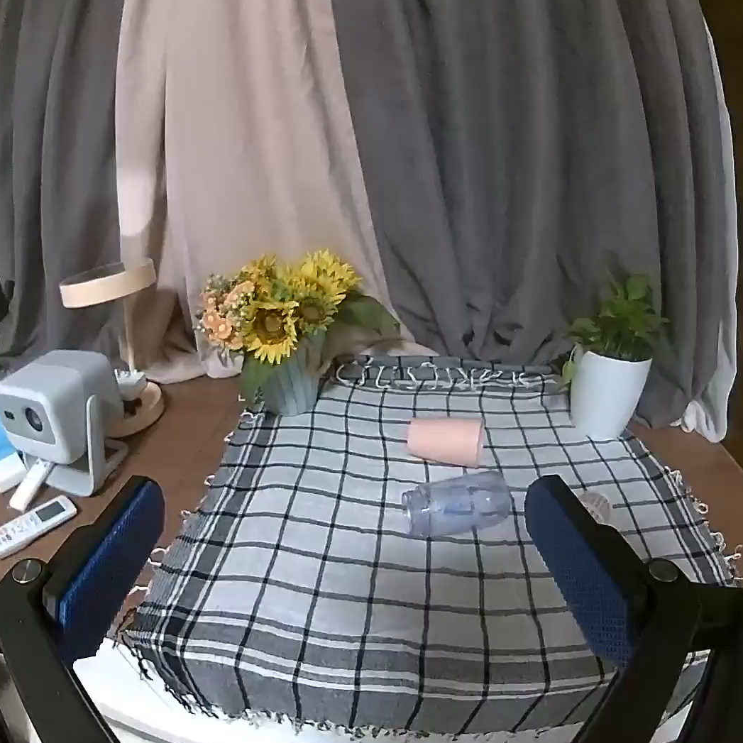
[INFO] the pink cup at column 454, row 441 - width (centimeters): 6.5
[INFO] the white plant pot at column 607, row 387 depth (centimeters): 59.3
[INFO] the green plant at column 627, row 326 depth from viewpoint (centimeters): 55.8
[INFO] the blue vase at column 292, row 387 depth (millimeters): 732
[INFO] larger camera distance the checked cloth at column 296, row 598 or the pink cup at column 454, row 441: pink cup
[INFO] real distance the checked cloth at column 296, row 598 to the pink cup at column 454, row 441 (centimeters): 30.3
